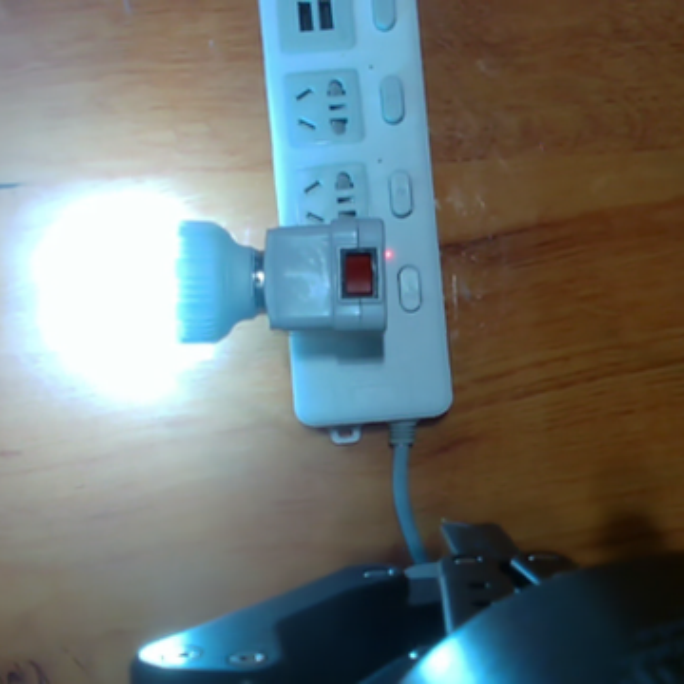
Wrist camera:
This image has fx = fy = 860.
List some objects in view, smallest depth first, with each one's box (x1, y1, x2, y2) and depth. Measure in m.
1. white plug-in lamp socket: [177, 218, 386, 342], 0.317 m
2. white power strip: [260, 0, 452, 443], 0.381 m
3. gray cable: [390, 422, 429, 564], 0.386 m
4. glowing light bulb: [30, 186, 215, 401], 0.412 m

